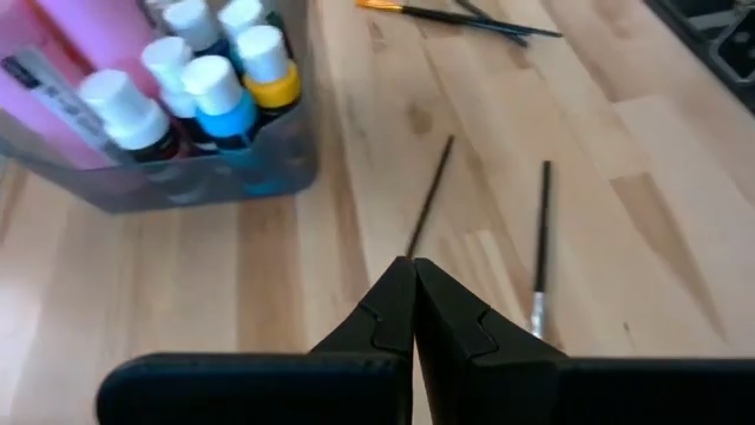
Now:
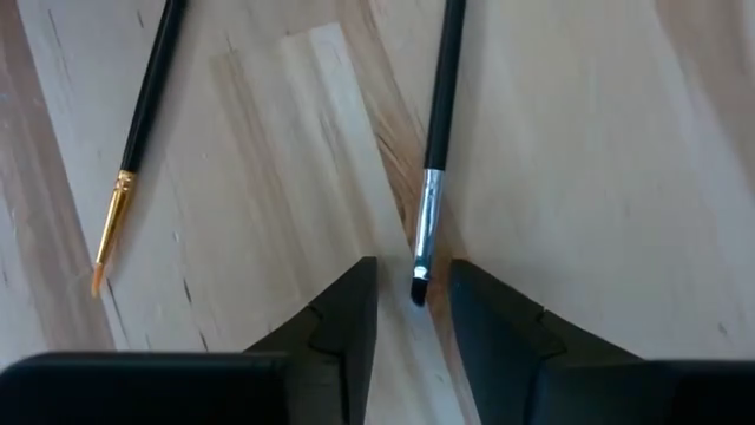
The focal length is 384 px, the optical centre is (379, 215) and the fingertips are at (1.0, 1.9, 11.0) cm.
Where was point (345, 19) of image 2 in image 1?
[494, 229]
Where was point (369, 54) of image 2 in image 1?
[505, 244]
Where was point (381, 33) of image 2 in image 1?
[511, 237]
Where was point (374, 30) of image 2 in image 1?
[508, 235]
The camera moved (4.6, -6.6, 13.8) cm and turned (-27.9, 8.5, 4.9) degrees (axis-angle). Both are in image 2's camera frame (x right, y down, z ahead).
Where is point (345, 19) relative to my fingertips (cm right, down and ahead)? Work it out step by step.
In image 1: (494, 229)
Lens distortion: small
Corrected for the turn = (494, 229) rotated by (27.9, -8.5, -4.9) degrees = (435, 23)
Parallax in x = 435 − 345 = 90 px
Pixels from centre = 435 − 379 = 56 px
Depth = (focal length × move right − pixels from centre × move ahead) ÷ parallax = (384 × 4.6 − 56 × 13.8) ÷ 90 = (1766.4 − 772.8) ÷ 90 = 993.6 ÷ 90 = 11.0 cm
Right of the camera = (x − centre x) × depth ÷ focal length = (345 − 379) × 11.0 ÷ 384 = -1.0 cm
Down from the camera = (y − centre y) × depth ÷ focal length = (19 − 215) × 11.0 ÷ 384 = -5.6 cm
Offset = (right, down, depth) − fingertips = (-1.0, -5.6, 11.0) − (1.0, 1.9, 11.0) = (-2.0, -7.5, 0.0) cm
Is that point where the fingertips would close? no
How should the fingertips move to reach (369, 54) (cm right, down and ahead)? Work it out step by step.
In image 1: (505, 244)
Lens distortion: small
Corrected for the turn = (505, 244) rotated by (27.9, -8.5, -4.9) degrees = (446, 40)
Parallax in x = 446 − 369 = 77 px
Pixels from centre = 446 − 379 = 67 px
Depth = (focal length × move right − pixels from centre × move ahead) ÷ parallax = (384 × 4.6 − 67 × 13.8) ÷ 77 = (1766.4 − 924.6) ÷ 77 = 841.8 ÷ 77 = 10.9 cm
Right of the camera = (x − centre x) × depth ÷ focal length = (369 − 379) × 10.9 ÷ 384 = -0.3 cm
Down from the camera = (y − centre y) × depth ÷ focal length = (54 − 215) × 10.9 ÷ 384 = -4.6 cm
Offset = (right, down, depth) − fingertips = (-0.3, -4.6, 10.9) − (1.0, 1.9, 11.0) = (-1.3, -6.5, -0.1) cm
Is that point where the fingertips would close? no
